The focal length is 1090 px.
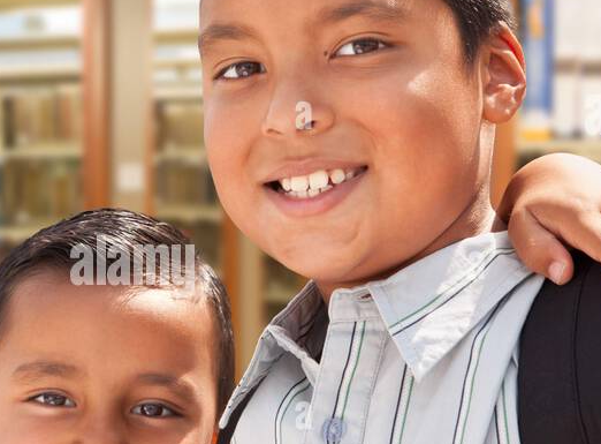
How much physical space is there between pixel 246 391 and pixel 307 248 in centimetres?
14

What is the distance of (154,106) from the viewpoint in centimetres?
508

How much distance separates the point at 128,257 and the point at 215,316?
8 centimetres

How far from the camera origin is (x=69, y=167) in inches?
169

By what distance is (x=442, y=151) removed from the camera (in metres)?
0.66

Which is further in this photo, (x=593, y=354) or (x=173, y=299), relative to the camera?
(x=173, y=299)

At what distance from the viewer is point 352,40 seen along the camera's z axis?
0.65m

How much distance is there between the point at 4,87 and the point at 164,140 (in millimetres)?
985

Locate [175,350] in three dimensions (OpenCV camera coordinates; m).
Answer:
(-0.09, 0.09, 0.79)

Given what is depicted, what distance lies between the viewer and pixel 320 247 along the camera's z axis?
2.15 ft

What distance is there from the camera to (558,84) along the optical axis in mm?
2311

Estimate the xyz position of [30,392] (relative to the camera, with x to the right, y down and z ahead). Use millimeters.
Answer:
(-199, 125, 780)

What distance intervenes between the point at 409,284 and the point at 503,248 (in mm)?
63

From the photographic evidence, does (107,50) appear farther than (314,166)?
Yes

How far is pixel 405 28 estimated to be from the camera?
0.66 m

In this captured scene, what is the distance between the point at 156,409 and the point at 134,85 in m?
3.52

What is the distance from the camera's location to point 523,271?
26.6 inches

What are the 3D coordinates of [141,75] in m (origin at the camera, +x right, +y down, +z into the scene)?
(-0.62, -0.57, 4.23)

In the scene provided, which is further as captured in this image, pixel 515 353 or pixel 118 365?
pixel 118 365

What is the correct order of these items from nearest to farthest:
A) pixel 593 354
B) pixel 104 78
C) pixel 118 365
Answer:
pixel 593 354, pixel 118 365, pixel 104 78

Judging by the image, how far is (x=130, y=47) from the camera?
13.6 ft

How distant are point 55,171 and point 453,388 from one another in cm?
377

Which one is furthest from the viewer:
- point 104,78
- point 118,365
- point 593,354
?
point 104,78
